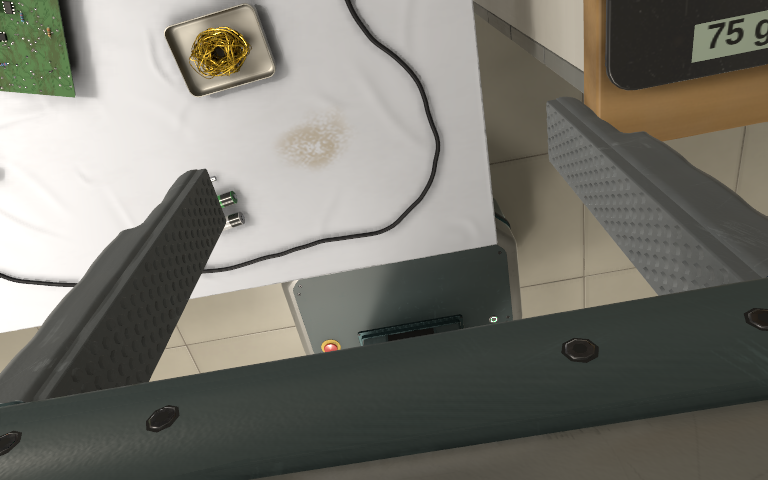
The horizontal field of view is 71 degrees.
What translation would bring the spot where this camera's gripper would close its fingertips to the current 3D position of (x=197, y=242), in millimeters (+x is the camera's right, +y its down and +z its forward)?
(-62, 30, -24)

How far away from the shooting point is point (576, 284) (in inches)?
61.72

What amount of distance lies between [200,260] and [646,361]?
151 millimetres

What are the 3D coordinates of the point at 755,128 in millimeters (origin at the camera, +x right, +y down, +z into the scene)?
(932, -280, 1345)

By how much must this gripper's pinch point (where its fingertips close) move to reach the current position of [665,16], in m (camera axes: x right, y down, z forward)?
(0.181, -0.113, 0.135)

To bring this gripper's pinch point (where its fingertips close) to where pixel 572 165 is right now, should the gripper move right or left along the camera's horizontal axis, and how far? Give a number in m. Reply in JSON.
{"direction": "right", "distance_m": 0.064}

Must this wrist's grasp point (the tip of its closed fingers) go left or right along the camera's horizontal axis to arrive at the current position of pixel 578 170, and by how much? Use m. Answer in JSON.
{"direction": "right", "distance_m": 0.065}

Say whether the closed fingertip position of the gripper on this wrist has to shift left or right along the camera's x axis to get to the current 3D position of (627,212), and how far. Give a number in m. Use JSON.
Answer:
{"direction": "right", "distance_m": 0.065}

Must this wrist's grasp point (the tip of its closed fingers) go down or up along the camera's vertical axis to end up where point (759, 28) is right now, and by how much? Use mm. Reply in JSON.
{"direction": "up", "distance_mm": 107}

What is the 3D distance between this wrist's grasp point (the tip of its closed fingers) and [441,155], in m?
0.356

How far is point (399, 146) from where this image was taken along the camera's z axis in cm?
54.6

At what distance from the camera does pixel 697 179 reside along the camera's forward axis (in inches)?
4.92

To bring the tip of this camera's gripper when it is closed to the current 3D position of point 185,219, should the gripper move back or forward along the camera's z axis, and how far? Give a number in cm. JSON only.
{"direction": "back", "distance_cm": 2.8}

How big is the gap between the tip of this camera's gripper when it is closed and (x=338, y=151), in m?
0.348

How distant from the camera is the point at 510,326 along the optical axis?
78 mm

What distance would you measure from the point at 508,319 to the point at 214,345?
0.903m

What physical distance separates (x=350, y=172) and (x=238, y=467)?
19.79 inches

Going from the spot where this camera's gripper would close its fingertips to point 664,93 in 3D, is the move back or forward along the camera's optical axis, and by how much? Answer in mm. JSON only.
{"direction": "forward", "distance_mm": 178}

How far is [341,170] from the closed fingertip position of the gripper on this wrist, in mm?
356

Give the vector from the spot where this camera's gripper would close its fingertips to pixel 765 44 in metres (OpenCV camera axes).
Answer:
(0.252, -0.099, 0.145)
